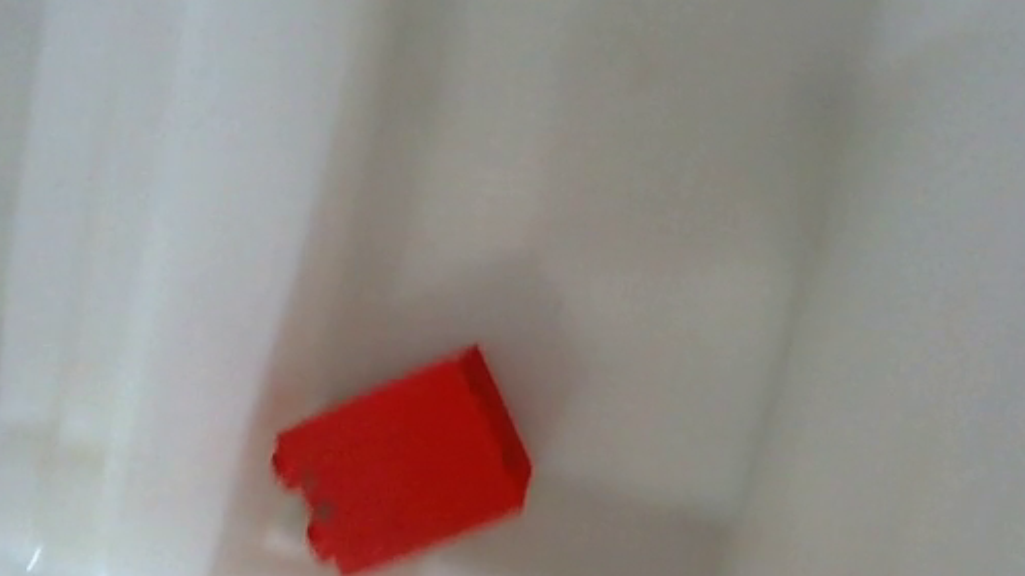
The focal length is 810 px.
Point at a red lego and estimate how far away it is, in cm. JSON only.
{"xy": [402, 460], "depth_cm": 15.0}
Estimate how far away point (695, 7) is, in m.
0.163
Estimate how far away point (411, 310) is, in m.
0.178
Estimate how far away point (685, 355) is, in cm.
17.3
